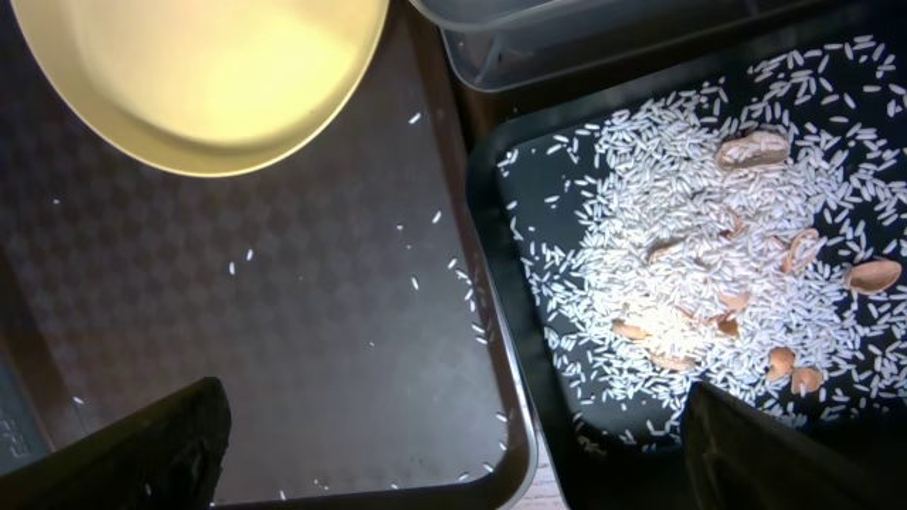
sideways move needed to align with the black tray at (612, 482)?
In the left-right direction, the black tray at (612, 482) is displaced from the claw by 0.082 m right.
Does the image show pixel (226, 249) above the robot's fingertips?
Yes.
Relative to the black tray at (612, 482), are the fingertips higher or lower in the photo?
In the photo, the fingertips appear higher than the black tray at (612, 482).
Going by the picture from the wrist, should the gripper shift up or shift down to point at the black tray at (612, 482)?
For the jaws to point directly at the black tray at (612, 482), the camera frame direction is down.
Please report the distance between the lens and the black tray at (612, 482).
From the viewpoint of this photo, the black tray at (612, 482) is 0.229 m away.
